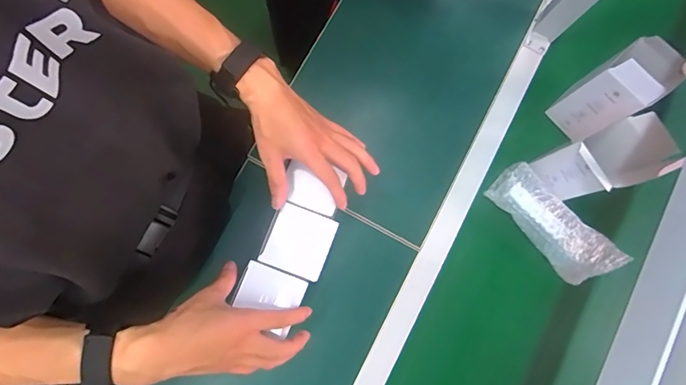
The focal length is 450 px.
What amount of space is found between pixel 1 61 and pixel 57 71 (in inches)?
1.36

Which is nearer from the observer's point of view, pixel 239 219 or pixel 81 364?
pixel 81 364

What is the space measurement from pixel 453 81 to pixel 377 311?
1.328ft

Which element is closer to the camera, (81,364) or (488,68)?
(81,364)

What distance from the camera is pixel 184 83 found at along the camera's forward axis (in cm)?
37.3

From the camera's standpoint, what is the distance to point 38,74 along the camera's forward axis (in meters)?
0.247

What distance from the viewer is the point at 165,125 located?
1.211 feet

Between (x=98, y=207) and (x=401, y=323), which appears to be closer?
(x=98, y=207)

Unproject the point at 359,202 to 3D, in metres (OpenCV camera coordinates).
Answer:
(0.025, 0.016, 0.691)

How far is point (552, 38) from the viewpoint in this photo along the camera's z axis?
29.53 inches

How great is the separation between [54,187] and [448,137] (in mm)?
579

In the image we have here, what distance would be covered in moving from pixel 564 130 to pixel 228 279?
0.571m

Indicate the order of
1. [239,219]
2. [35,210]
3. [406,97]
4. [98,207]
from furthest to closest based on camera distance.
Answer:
[406,97]
[239,219]
[98,207]
[35,210]

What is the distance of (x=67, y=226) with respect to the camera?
31.3 cm

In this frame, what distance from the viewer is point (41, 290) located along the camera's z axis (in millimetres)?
337

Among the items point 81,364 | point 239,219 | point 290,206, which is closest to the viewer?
point 81,364

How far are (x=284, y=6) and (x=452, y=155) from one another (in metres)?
0.578

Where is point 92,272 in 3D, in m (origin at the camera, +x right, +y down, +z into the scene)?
(-0.198, 0.063, 0.353)

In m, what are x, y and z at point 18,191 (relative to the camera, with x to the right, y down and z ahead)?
(-0.195, -0.001, 0.269)

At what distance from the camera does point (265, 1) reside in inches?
43.31

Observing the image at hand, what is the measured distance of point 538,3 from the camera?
76.6cm

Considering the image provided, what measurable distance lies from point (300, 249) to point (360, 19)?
0.474 meters

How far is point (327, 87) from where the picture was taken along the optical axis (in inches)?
29.96
